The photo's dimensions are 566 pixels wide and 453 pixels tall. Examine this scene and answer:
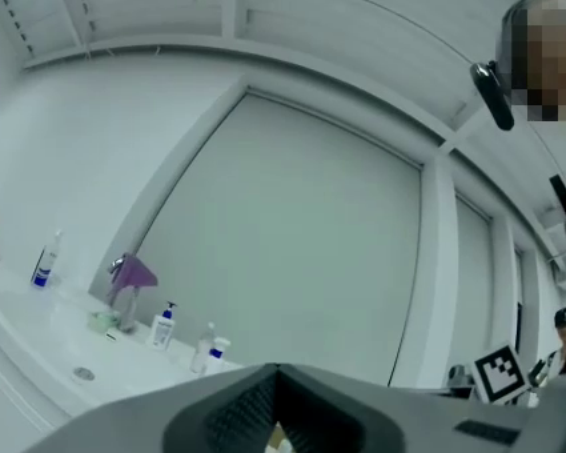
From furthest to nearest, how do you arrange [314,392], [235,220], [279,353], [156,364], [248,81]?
[248,81] → [235,220] → [279,353] → [156,364] → [314,392]

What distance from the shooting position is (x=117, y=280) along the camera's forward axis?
49.4 cm

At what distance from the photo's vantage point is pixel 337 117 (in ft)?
5.002

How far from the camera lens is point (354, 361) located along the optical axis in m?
0.843

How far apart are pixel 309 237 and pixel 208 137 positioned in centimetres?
92.2

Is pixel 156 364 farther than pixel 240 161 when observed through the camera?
No

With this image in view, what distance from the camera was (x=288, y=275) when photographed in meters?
0.976

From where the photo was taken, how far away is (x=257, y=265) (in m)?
0.969

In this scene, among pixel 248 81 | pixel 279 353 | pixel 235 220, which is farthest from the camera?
pixel 248 81

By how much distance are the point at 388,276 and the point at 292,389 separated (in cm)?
119.1

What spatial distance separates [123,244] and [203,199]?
0.469 meters

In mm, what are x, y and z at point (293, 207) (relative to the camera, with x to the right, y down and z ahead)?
(60, -110, 1145)

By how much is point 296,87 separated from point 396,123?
0.802 metres

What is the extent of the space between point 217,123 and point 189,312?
121.1cm

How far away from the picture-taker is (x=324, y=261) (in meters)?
1.040

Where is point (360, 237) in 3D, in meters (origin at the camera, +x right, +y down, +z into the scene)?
(0.454, 0.057, 1.143)

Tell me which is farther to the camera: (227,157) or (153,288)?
(227,157)

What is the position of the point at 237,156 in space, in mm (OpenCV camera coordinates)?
(-276, -439, 1233)

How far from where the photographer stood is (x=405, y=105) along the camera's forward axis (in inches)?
52.68

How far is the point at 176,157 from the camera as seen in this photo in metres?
1.024

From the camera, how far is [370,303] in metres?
0.988

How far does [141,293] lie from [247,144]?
3.498 feet

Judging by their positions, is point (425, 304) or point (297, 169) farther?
point (297, 169)
